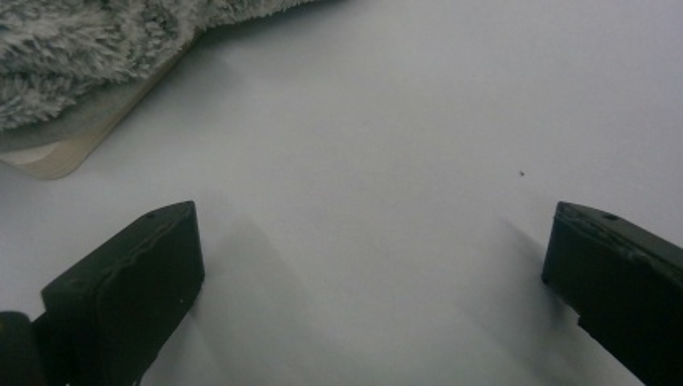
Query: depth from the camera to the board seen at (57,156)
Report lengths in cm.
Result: 10.5 centimeters
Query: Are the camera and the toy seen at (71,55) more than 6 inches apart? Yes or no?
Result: No
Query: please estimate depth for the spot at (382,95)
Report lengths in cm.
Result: 12.6 centimeters
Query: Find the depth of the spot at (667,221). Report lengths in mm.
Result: 105 millimeters
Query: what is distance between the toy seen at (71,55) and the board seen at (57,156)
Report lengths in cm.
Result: 3.1 centimeters
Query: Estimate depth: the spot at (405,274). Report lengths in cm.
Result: 9.8 centimeters
